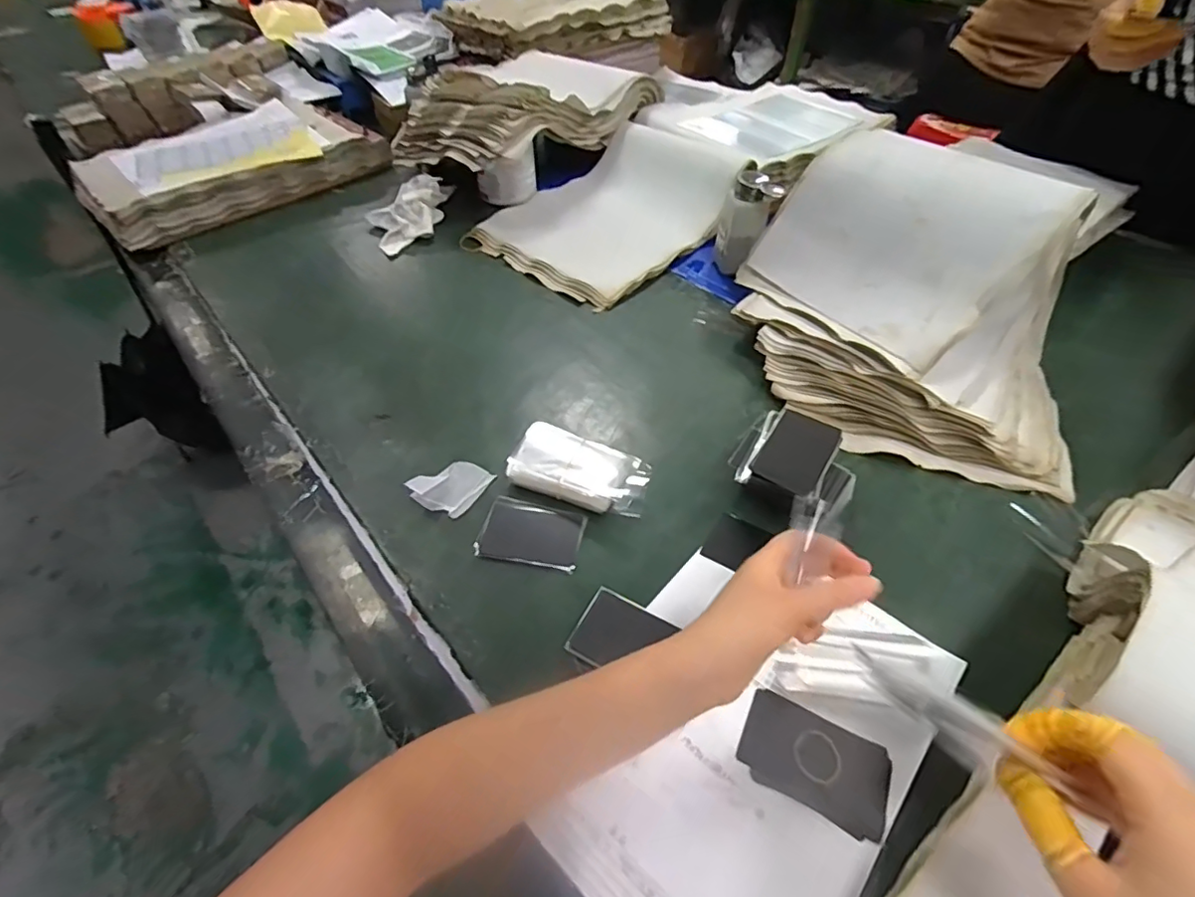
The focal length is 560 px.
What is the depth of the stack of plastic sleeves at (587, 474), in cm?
53.1
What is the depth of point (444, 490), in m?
0.518
